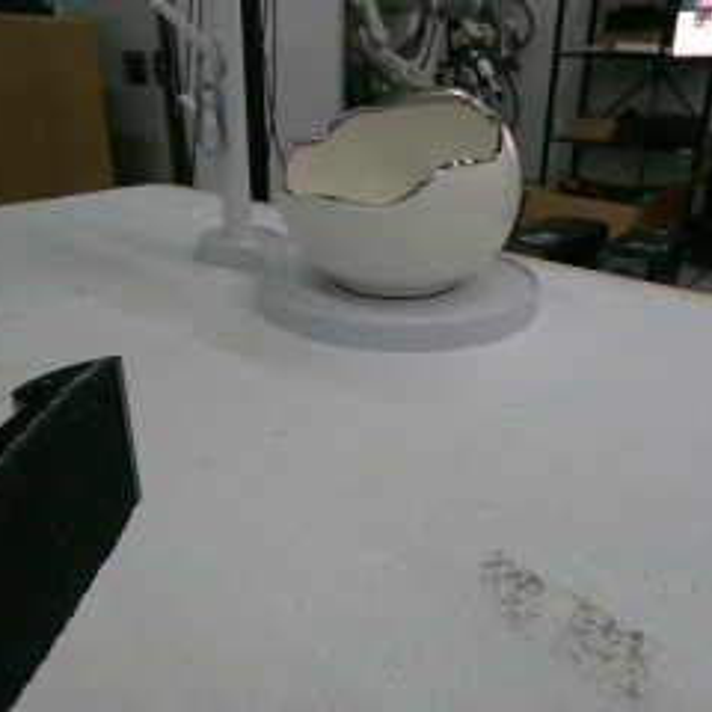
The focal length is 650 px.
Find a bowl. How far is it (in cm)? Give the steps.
Pixel: (425, 232)
Edge pixels: (289, 229), (519, 169)
Span in the image = sqrt((519 - 289)**2 + (229 - 169)**2) = 238 px
Physical span ~ 12.2 cm
Depth = focal length * physical span / span in the image = 650 * 12.2 / 238 = 33.3 cm
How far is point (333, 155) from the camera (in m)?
0.382
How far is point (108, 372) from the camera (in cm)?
8.3
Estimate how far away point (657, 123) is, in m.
2.143
